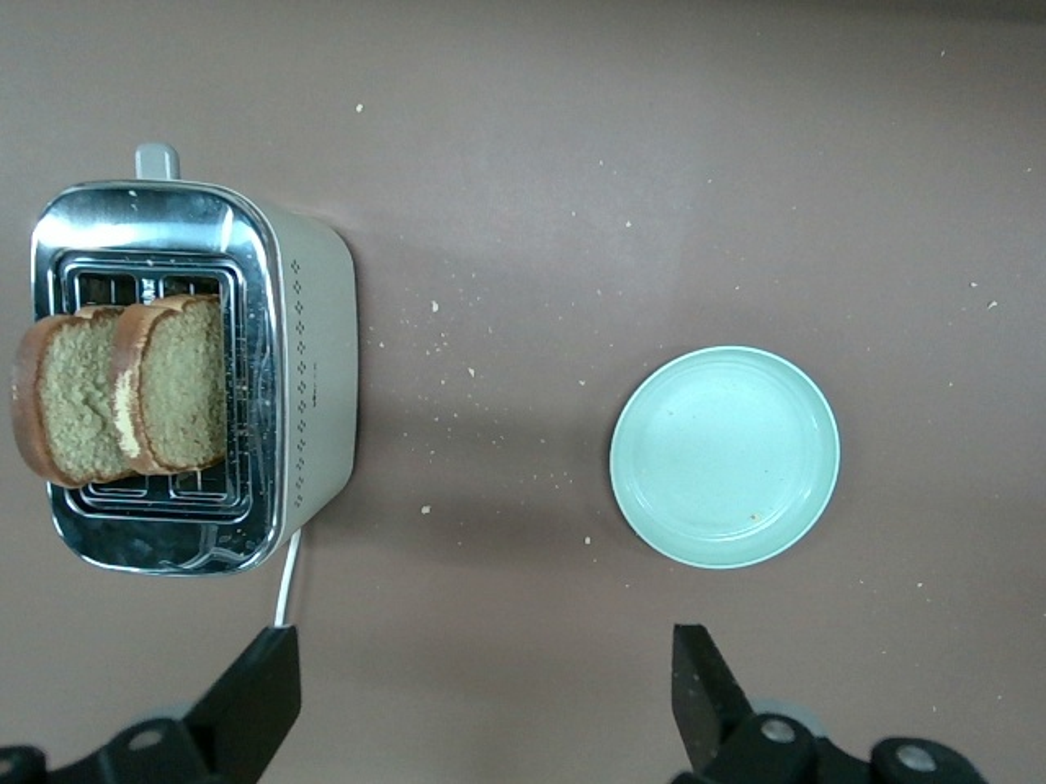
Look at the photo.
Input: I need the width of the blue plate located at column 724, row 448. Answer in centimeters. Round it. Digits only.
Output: 20
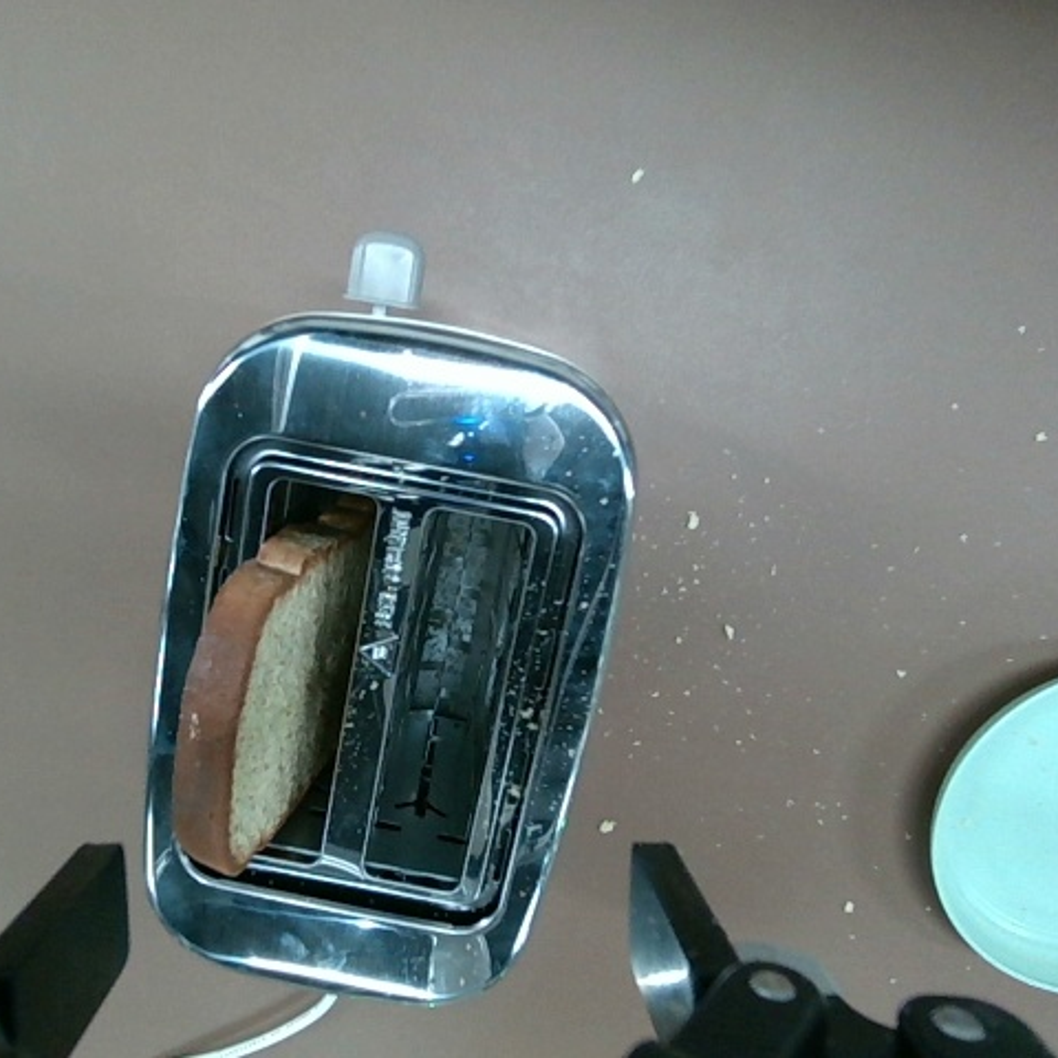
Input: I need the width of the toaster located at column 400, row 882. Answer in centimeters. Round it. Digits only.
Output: 15
